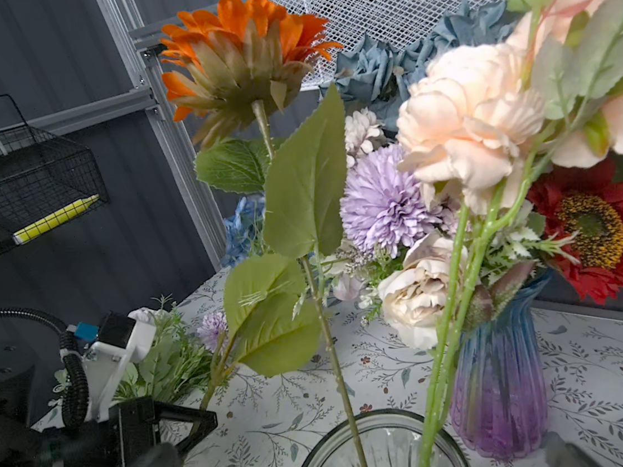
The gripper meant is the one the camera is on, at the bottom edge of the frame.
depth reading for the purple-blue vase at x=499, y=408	364 mm
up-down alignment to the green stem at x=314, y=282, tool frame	25 mm down
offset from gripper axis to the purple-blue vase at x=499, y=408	132 mm to the right, 205 mm down
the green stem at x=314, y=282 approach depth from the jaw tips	123 mm
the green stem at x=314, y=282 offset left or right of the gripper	28 mm to the left
